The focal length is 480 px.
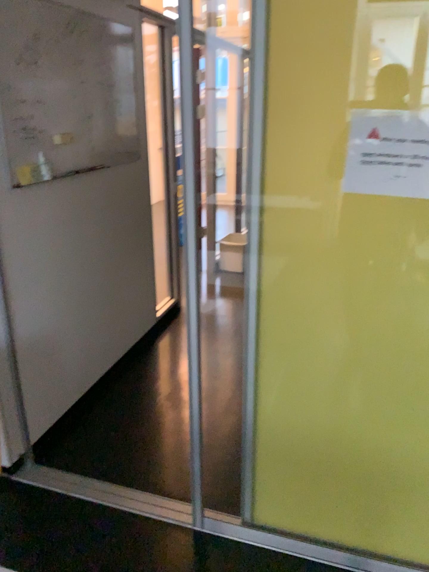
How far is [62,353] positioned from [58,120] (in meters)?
1.15

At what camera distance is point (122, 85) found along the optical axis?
2.75m

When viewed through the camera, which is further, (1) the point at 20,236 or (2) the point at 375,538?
(1) the point at 20,236

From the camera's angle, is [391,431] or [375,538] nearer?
[391,431]

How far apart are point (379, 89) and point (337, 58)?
14 centimetres

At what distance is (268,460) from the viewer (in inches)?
70.6

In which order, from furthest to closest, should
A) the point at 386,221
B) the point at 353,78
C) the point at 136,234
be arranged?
the point at 136,234, the point at 386,221, the point at 353,78

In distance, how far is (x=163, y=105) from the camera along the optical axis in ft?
11.1

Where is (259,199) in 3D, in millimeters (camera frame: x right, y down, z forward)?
(142, -251, 1484)

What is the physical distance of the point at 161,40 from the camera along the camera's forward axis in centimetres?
311

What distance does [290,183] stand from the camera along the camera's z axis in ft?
4.72

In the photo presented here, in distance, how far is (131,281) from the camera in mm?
3191

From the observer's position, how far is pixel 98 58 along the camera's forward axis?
8.09ft

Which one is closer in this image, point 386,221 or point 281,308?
point 386,221

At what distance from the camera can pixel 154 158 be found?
10.9 ft

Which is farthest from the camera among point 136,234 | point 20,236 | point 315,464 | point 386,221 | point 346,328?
point 136,234

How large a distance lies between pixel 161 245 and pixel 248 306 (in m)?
2.10

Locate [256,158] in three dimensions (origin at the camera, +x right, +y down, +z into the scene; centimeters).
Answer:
(13, -37, 144)

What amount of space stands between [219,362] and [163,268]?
93 cm

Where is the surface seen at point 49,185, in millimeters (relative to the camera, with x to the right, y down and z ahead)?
(-767, -440, 2227)

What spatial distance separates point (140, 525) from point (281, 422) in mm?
758

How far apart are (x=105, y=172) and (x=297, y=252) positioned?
1.57 meters

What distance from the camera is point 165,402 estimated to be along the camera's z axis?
275 centimetres
